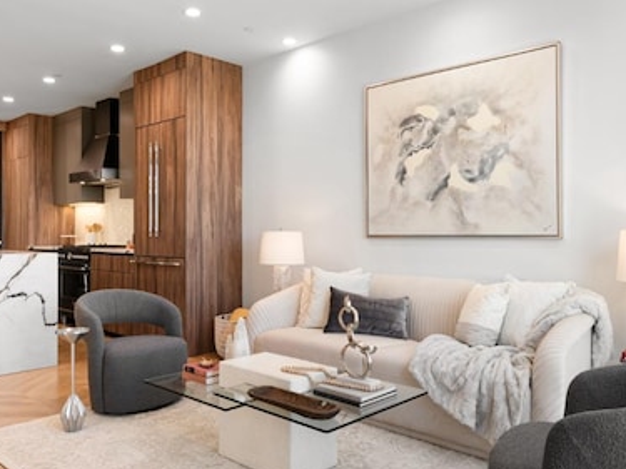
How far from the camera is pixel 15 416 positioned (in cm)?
351

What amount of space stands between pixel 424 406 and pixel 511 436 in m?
1.11

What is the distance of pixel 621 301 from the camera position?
350 centimetres

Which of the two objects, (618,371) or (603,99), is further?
(603,99)

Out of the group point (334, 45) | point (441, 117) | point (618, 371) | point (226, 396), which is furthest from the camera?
point (334, 45)

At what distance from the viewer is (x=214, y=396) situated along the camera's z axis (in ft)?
8.64

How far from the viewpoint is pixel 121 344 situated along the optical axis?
3.58 metres

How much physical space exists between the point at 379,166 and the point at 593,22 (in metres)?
1.70

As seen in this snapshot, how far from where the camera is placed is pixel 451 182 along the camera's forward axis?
419cm

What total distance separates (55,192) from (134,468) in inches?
252

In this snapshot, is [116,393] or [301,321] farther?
[301,321]

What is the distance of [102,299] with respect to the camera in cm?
391

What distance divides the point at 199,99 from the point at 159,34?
2.38 ft

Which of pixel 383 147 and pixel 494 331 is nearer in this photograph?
pixel 494 331

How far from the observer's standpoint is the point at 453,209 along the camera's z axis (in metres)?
4.19

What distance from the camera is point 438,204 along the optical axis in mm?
4268

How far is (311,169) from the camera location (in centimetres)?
515

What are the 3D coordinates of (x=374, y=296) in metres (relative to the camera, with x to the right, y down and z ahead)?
(0.45, 0.46, 4.27)

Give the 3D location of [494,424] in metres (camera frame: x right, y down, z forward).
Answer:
(0.88, 0.92, 2.79)

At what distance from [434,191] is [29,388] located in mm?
3368

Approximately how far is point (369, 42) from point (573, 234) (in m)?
2.22

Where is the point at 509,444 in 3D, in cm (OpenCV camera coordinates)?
(67, 72, 196)

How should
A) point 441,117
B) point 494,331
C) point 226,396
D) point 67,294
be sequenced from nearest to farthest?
1. point 226,396
2. point 494,331
3. point 441,117
4. point 67,294
